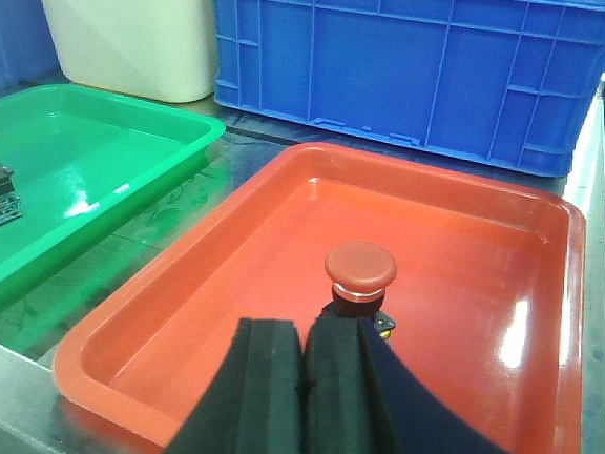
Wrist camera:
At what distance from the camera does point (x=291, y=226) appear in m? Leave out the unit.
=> 0.431
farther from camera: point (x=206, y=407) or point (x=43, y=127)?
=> point (x=43, y=127)
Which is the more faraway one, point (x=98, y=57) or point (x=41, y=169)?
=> point (x=98, y=57)
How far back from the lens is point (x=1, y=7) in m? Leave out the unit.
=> 0.635
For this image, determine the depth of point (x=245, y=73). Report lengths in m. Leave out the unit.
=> 0.600
